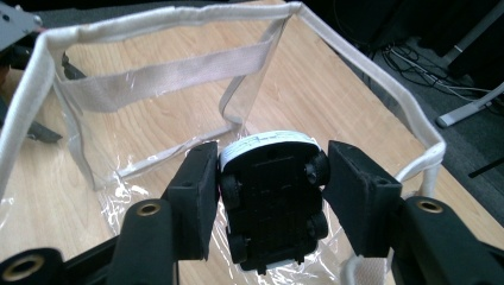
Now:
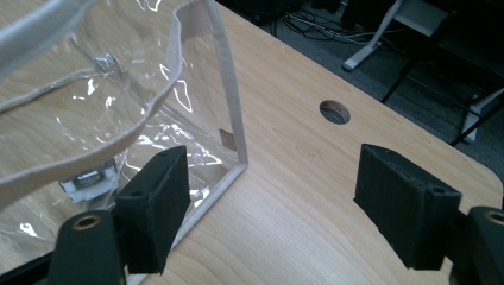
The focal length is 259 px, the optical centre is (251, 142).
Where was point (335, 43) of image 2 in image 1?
[434, 91]
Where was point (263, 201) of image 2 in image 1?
out of view
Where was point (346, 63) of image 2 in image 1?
[441, 118]
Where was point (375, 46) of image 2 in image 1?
[482, 106]
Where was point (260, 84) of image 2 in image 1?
hidden
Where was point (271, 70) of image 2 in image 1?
[392, 166]
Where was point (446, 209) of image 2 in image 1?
on the gripper
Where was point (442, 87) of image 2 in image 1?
out of view
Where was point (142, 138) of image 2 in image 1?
hidden
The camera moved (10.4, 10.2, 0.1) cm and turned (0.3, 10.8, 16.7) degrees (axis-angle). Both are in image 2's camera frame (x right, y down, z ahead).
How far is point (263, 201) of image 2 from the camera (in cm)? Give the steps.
Match in image 1: out of view, so can't triangulate
Estimated depth ≈ 27.7 cm
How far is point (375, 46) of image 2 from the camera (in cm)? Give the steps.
Match in image 1: (482, 106)
Lens distortion: small
With the camera's turn undone = (482, 106) rotated by (-0.3, -10.8, -16.7) degrees = (390, 62)
Parallax in y = 62 - 46 = 16 px
Pixels from centre = 62 - 142 = -80 px
Depth = (focal length × move down - pixels from centre × move ahead) / parallax = (259 × 10.2 - (-80) × 0.1) / 16 = (2641.8 - (-8)) / 16 = 2649.8 / 16 = 165.6 cm
